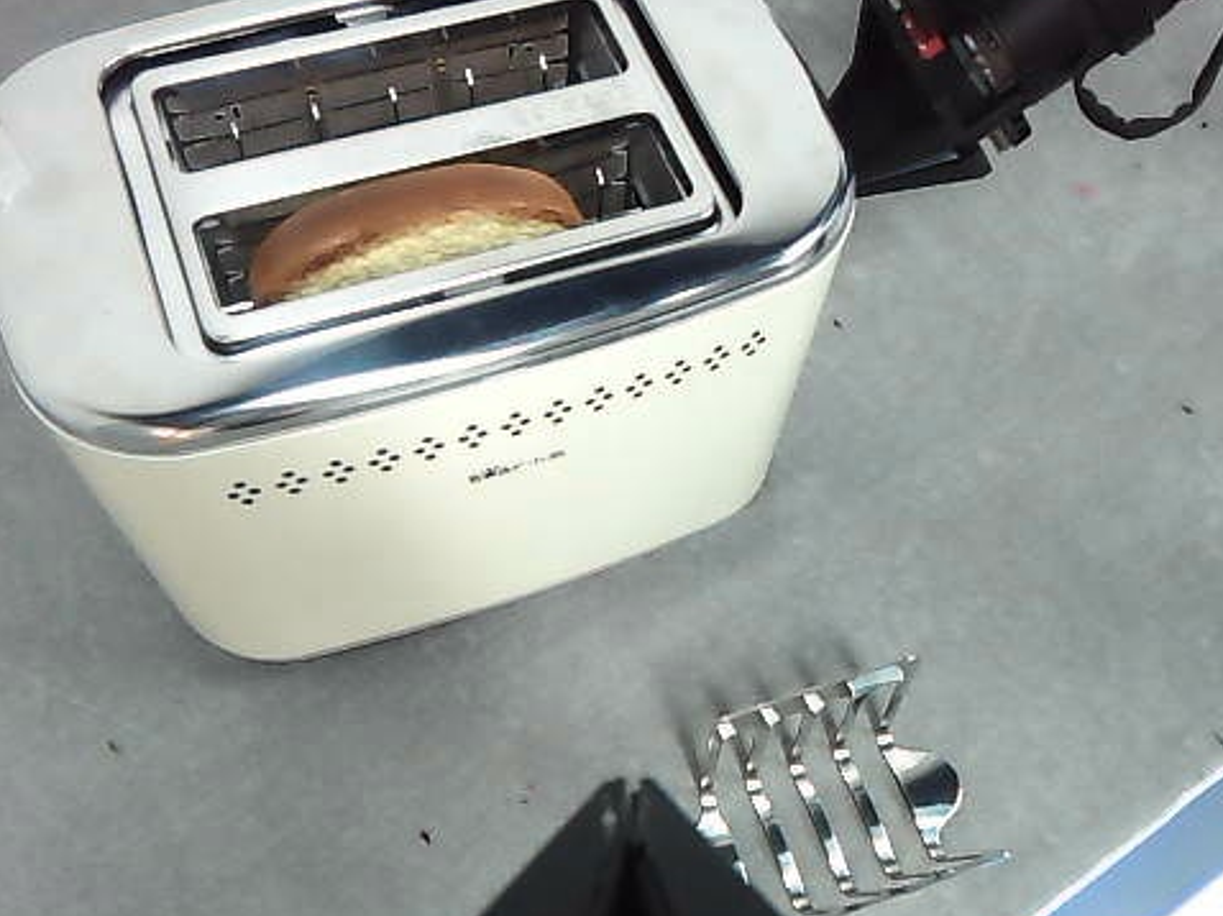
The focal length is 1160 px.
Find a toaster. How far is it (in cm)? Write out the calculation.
Location: (379, 459)
Edges: (22, 390), (851, 183)
Apparent size = √((851 − 22)² + (390 − 183)²) = 854 px
Actual size ≈ 23.6 cm
Depth = focal length × actual size ÷ apparent size = 1160 × 23.6 ÷ 854 = 32.1 cm
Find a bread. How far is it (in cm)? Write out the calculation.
Location: (413, 221)
Edges: (254, 258), (559, 184)
Apparent size = √((559 − 254)² + (258 − 184)²) = 314 px
Actual size ≈ 9.1 cm
Depth = focal length × actual size ÷ apparent size = 1160 × 9.1 ÷ 314 = 33.6 cm
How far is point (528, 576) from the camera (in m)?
0.443
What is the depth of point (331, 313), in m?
0.306
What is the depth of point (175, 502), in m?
0.322
